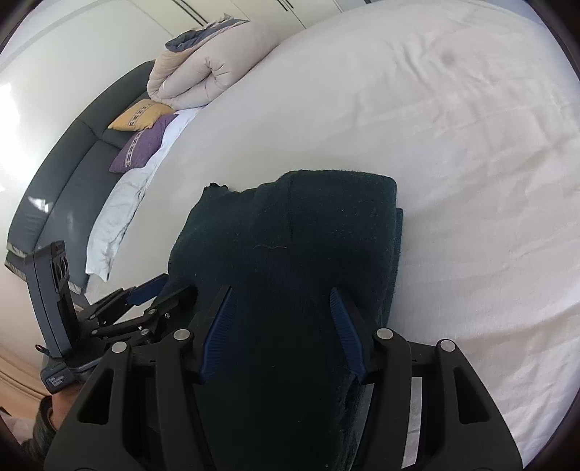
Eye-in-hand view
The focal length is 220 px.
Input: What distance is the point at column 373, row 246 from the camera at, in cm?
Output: About 11.5 cm.
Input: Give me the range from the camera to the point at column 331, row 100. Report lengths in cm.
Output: That's 28.2 cm.
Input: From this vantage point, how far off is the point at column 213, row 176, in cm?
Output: 38.9 cm, roughly.
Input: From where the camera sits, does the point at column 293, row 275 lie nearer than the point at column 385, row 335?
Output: no
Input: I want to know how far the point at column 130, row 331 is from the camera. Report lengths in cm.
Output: Around 13.6 cm.
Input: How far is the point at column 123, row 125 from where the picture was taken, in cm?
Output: Looks like 102.1 cm.
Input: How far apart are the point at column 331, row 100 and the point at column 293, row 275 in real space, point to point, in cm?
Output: Roughly 27.6 cm in a straight line.
